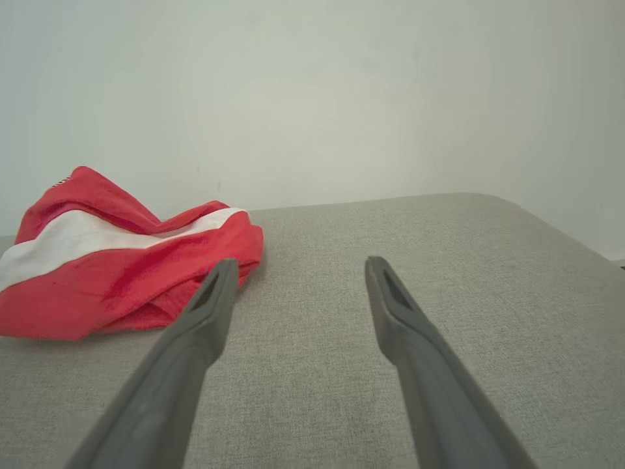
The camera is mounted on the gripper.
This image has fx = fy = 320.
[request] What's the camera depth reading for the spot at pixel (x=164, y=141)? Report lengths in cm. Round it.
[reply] 61
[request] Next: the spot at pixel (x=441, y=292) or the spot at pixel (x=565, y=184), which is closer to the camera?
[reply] spot at pixel (x=441, y=292)
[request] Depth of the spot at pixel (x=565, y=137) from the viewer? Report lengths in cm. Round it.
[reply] 64
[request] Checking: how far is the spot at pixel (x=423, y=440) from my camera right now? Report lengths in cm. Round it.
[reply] 6
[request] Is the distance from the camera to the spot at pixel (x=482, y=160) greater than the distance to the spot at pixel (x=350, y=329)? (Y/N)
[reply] Y
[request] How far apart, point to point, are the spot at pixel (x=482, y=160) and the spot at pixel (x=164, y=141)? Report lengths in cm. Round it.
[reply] 62
